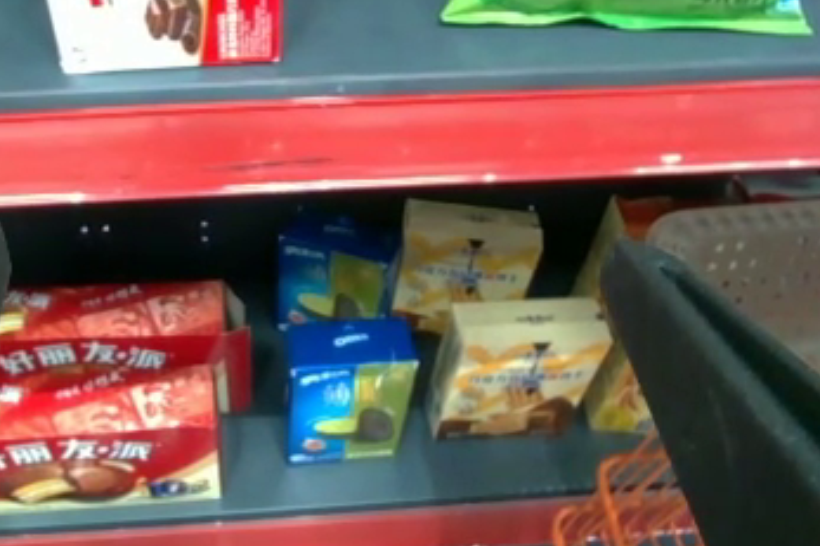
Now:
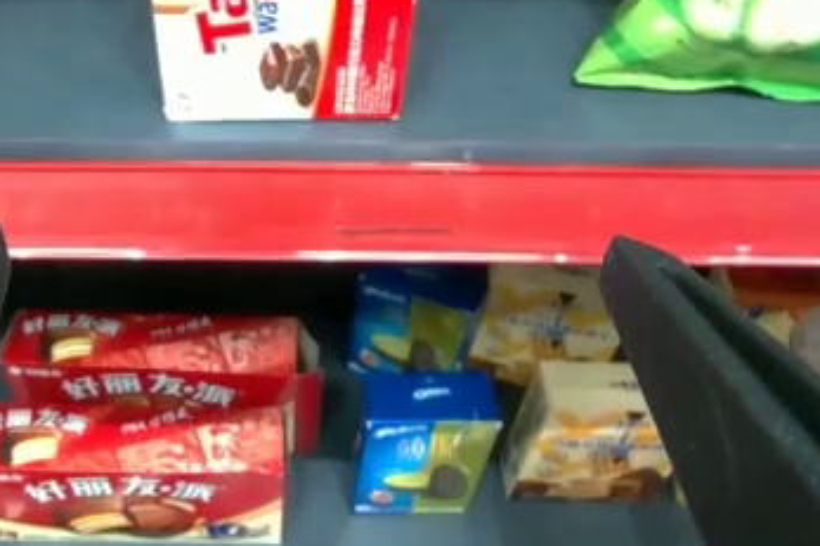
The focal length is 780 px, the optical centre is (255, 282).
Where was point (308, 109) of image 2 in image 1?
[195, 56]
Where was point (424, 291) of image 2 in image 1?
[341, 247]
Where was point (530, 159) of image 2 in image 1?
[399, 90]
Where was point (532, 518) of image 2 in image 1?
[457, 455]
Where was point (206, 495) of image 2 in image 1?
[143, 453]
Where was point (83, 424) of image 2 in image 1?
[19, 394]
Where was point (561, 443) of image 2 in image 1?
[476, 379]
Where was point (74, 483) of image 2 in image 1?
[13, 451]
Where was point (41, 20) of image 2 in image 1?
out of view
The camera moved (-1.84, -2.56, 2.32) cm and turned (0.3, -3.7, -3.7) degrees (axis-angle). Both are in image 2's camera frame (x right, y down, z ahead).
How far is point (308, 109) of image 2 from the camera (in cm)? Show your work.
Match in image 1: (195, 56)
Lens distortion: small
With the camera's turn undone = (195, 56) rotated by (-0.3, 3.7, 3.7) degrees = (260, 59)
Disparity in y = 59 − 109 = -50 px
Pixels from centre = 59 − 282 = -223 px
Depth = (focal length × move down − pixels from centre × move ahead) / disparity = (780 × (-2.56) − (-223) × 2.32) / (-50) = (-1996.8 − (-517.36)) / (-50) = -1479.44 / (-50) = 29.6 cm
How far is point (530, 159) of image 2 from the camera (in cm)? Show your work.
Match in image 1: (399, 90)
Lens distortion: small
With the camera's turn undone = (399, 90) rotated by (-0.3, 3.7, 3.7) degrees = (464, 103)
Disparity in x = 464 − 530 = -66 px
Pixels from centre = 464 − 255 = 209 px
Depth = (focal length × move right − pixels from centre × move ahead) / disparity = (780 × (-1.84) − 209 × 2.32) / (-66) = (-1435.2 − 484.88) / (-66) = -1920.08 / (-66) = 29.1 cm
